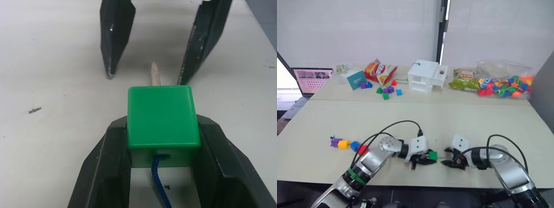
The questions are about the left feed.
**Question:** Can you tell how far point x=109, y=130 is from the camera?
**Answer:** In camera coordinates, point x=109, y=130 has a depth of 76 mm.

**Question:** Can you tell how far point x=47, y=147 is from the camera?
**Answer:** In camera coordinates, point x=47, y=147 has a depth of 102 mm.

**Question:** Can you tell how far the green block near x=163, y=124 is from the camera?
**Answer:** In camera coordinates, the green block near x=163, y=124 has a depth of 74 mm.

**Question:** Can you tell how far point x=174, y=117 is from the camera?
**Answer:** In camera coordinates, point x=174, y=117 has a depth of 75 mm.

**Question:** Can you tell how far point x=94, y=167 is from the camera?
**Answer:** In camera coordinates, point x=94, y=167 has a depth of 63 mm.

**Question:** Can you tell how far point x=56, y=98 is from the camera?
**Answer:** In camera coordinates, point x=56, y=98 has a depth of 119 mm.

